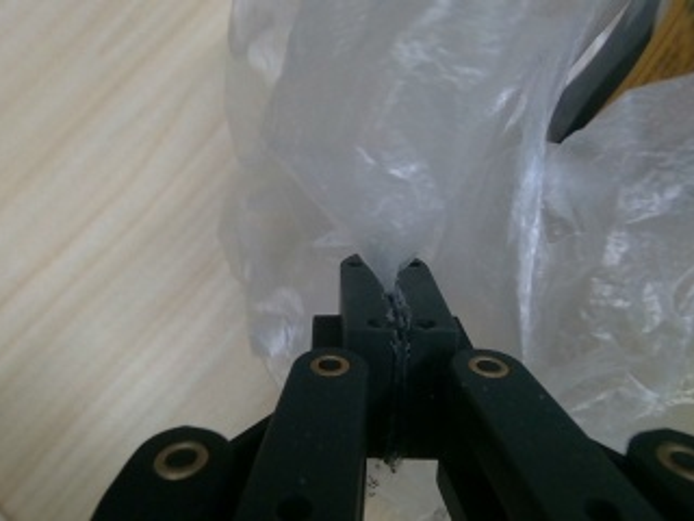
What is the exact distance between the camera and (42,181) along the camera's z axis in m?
0.194

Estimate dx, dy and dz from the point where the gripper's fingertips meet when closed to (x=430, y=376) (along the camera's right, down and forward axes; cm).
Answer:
(0.7, 1.2, -3.2)

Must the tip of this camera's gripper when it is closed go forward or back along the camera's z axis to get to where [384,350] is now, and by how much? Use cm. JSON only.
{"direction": "back", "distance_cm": 3.3}

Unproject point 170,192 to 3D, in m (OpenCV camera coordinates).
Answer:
(-0.072, -0.028, 0.190)

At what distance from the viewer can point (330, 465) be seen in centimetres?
5.3

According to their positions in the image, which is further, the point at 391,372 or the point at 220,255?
the point at 220,255

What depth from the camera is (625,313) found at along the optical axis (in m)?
0.169

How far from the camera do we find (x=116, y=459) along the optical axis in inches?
6.43

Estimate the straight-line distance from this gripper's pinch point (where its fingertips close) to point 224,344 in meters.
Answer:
0.083

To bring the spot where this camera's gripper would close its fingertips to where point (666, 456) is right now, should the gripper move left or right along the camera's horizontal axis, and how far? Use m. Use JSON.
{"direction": "right", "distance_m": 0.031}

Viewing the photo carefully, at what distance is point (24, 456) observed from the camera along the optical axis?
0.539 ft

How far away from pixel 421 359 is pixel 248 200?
4.84 inches

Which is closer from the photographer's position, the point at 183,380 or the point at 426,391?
the point at 426,391

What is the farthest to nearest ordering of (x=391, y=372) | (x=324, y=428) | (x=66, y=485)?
1. (x=66, y=485)
2. (x=391, y=372)
3. (x=324, y=428)

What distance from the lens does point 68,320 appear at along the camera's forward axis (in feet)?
0.582

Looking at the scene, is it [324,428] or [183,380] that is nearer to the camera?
[324,428]

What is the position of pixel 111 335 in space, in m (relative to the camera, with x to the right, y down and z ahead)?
(-0.089, 0.028, 0.175)

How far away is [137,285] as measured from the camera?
0.592 ft

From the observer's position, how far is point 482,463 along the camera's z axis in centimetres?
6.1

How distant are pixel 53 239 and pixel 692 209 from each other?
25.1 centimetres

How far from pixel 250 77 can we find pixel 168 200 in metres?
0.064

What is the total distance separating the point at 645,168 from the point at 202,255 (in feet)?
0.582

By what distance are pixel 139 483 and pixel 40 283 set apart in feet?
0.534

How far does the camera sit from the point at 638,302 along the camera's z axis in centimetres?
16.9

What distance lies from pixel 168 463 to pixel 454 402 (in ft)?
0.134

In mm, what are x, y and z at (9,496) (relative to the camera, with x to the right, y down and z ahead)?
(-118, 82, 161)

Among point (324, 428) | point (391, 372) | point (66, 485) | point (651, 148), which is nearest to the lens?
point (324, 428)
